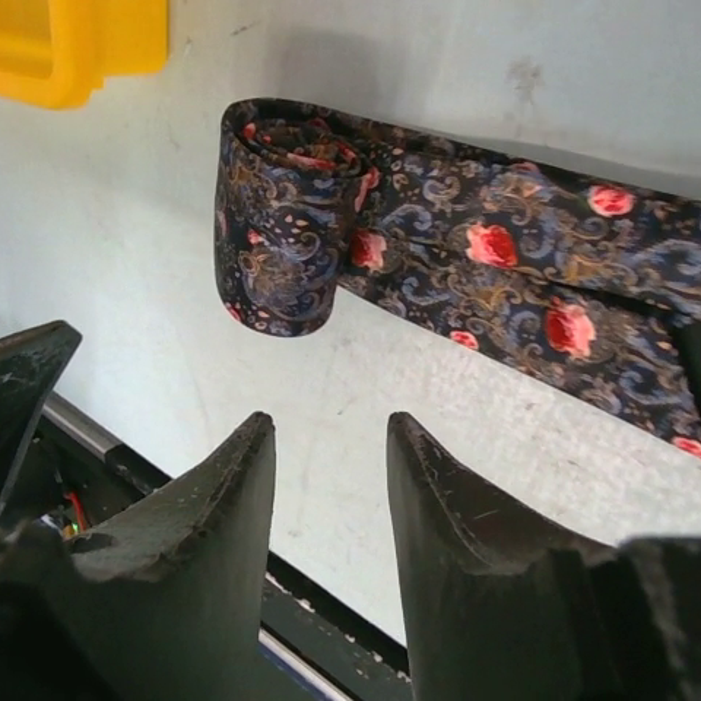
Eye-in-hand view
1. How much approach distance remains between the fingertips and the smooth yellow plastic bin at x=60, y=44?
15.3 centimeters
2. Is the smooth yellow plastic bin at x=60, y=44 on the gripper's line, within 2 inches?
No
